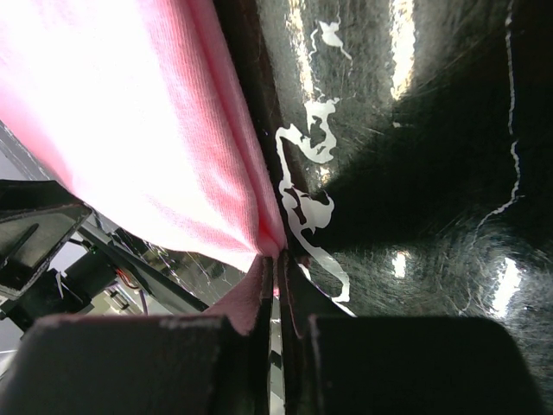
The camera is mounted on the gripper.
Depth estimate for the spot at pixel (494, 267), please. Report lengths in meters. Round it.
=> ~0.08 m
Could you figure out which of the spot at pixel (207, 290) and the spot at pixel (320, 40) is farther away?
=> the spot at pixel (207, 290)
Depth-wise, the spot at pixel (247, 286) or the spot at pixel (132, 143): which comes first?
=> the spot at pixel (247, 286)
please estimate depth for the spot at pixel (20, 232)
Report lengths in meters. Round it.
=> ~0.25 m
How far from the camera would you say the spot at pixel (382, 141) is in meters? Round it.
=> ~0.08 m
